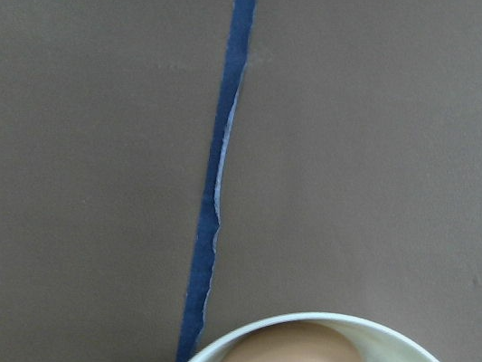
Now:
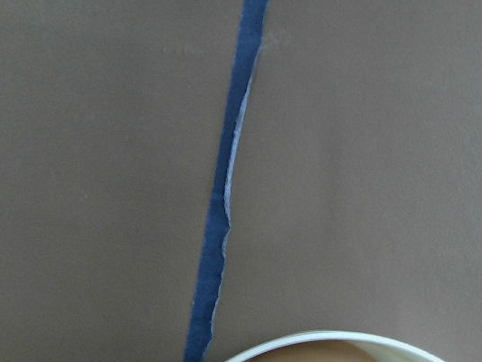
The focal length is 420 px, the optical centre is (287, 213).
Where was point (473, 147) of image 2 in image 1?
[436, 152]
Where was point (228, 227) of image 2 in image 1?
[218, 225]
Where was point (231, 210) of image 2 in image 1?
[221, 210]
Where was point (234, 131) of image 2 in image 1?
[223, 139]
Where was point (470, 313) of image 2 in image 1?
[436, 300]
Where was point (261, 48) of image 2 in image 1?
[247, 64]
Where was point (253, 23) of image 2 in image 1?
[239, 42]
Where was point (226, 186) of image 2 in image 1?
[216, 189]
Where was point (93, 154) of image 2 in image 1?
[94, 160]
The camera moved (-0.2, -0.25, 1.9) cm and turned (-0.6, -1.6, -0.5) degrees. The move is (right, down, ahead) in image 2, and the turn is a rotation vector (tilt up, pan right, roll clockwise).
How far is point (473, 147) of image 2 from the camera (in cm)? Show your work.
Match in image 1: (436, 152)
Lens distortion: small
With the camera's turn undone = (436, 152) rotated by (0.6, 1.6, 0.5) degrees = (450, 148)
Disparity in x = 450 - 473 = -23 px
Pixels from centre = 450 - 287 = 163 px
Depth = (focal length * move right - pixels from centre * move ahead) / disparity = (420 * (-0.2) - 163 * 1.9) / (-23) = (-84 - 309.7) / (-23) = -393.7 / (-23) = 17.1 cm
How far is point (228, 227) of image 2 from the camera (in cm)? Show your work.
Match in image 1: (218, 225)
Lens distortion: small
With the camera's turn undone = (218, 225) rotated by (0.6, 1.6, 0.5) degrees = (230, 220)
Disparity in y = 220 - 227 = -7 px, too small to triangulate
Depth ~ 17.3 cm
